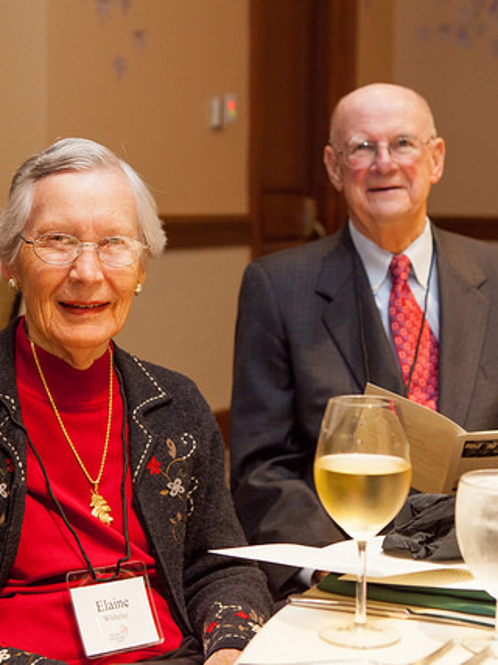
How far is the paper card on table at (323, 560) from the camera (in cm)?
121.0
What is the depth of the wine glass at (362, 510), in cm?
108.8
